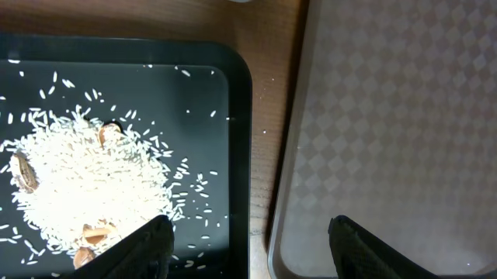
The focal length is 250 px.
How much should the claw move across and up or down to aim at the black tray located at (102, 63)?
(A) 99 mm right; 44 mm down
(B) 99 mm left; 44 mm up
(C) 99 mm left; 44 mm down
(D) 99 mm right; 44 mm up
(B) 99 mm left; 44 mm up
Estimate how much forward motion is left before the fingertips come level with the black tray located at (102, 63).
(A) 25 mm
(B) 51 mm
(C) 104 mm
(C) 104 mm
